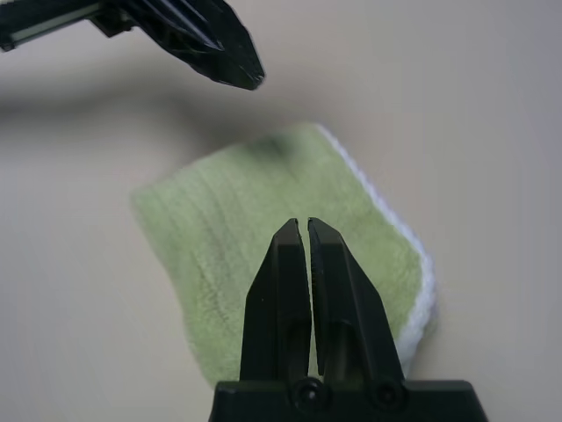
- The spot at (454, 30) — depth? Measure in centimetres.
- approx. 26.8 centimetres
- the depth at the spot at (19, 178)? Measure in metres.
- approx. 0.248 metres
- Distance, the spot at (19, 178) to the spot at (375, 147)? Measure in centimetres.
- approx. 25.6 centimetres
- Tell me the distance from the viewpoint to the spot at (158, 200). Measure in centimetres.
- approx. 23.4 centimetres
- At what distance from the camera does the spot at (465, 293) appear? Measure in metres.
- approx. 0.201 metres
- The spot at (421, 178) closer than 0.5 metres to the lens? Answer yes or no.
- yes
